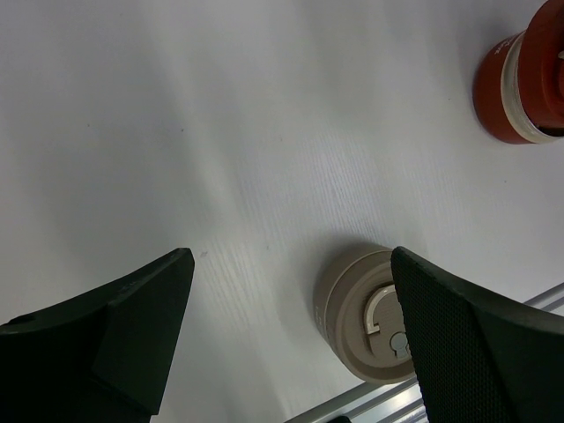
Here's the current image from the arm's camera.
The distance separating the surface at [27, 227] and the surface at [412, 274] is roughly 282 mm.
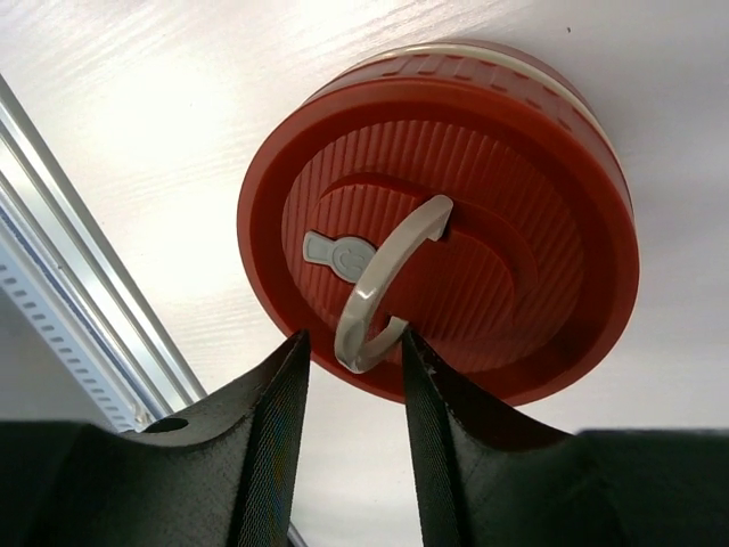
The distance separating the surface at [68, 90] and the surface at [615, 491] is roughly 274 mm.
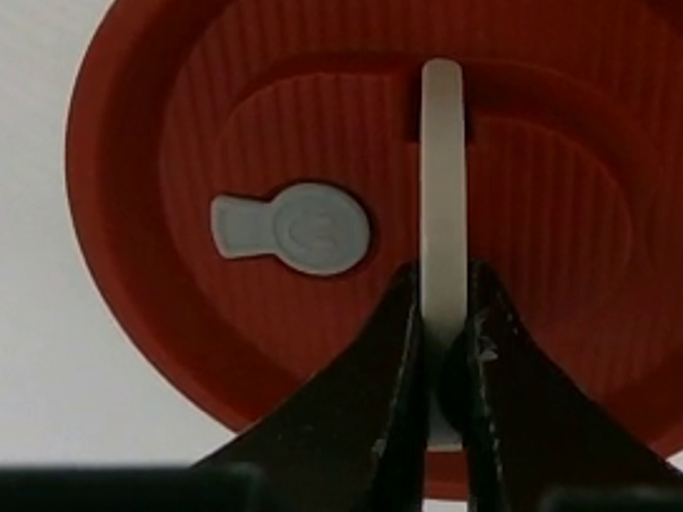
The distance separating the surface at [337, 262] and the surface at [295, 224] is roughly 9 mm.
